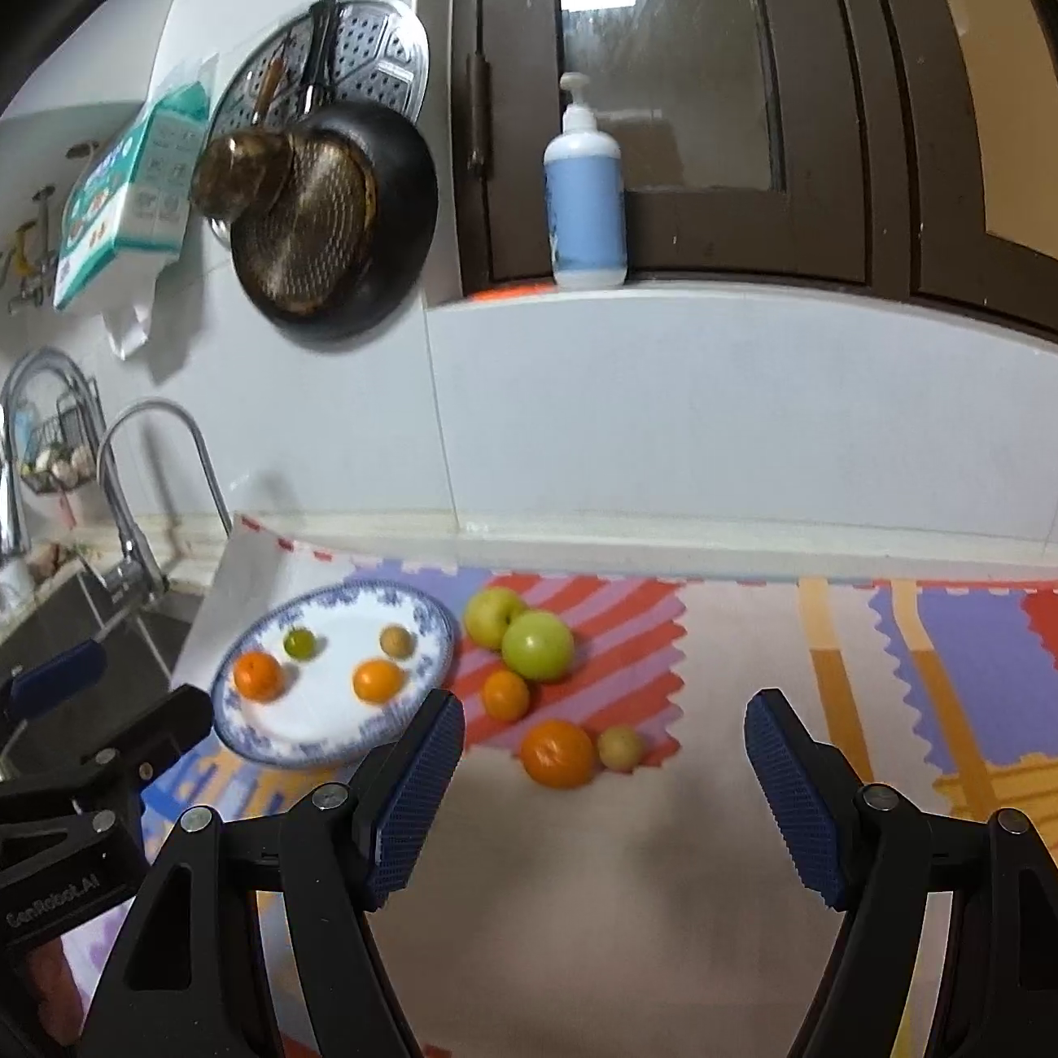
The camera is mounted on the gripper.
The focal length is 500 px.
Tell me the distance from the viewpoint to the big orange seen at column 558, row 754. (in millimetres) 257
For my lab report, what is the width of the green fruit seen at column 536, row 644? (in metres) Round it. 0.05
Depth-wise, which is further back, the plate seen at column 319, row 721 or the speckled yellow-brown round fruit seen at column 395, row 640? speckled yellow-brown round fruit
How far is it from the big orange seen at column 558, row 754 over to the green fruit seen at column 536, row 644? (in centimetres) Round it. 9
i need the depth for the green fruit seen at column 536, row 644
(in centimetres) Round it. 32
